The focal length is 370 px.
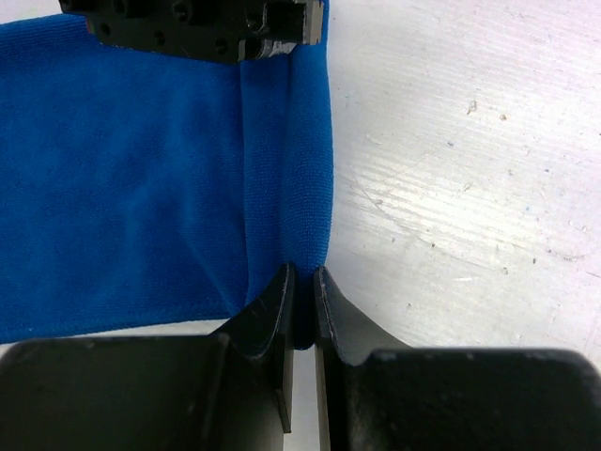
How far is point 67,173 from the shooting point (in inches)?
7.31

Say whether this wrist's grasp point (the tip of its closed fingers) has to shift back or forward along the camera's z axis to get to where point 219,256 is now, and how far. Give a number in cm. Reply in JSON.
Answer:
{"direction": "forward", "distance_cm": 2.6}

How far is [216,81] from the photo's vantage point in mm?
179

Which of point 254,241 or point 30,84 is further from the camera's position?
point 30,84

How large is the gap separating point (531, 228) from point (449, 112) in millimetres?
67

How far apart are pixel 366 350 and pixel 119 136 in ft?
0.553

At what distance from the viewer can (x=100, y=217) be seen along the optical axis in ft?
0.601

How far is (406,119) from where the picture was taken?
17.7 centimetres

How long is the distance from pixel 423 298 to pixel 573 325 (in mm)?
68

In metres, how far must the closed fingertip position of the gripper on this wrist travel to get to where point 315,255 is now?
0.009

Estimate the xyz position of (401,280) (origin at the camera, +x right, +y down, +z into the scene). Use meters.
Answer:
(0.044, 0.023, 0.175)

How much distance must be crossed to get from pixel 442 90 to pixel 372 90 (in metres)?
0.033

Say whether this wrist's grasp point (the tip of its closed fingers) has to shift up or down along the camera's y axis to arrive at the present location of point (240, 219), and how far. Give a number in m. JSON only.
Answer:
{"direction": "up", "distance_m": 0.024}

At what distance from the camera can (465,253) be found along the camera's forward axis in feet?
0.565

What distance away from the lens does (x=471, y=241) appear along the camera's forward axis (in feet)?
0.565

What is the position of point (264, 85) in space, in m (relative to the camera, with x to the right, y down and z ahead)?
(-0.020, -0.068, 0.172)

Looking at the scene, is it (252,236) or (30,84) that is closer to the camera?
(252,236)

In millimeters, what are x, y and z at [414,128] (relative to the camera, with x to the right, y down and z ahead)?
(51, -49, 176)

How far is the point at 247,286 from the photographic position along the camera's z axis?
0.172m

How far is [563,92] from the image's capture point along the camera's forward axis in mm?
170

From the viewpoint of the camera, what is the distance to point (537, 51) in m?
0.172

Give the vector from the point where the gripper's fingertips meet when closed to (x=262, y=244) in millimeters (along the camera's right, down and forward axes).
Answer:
(-19, -12, 15)

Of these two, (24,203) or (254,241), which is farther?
(24,203)

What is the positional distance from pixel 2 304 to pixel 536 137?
10.77 inches

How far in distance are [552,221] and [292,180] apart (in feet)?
0.398
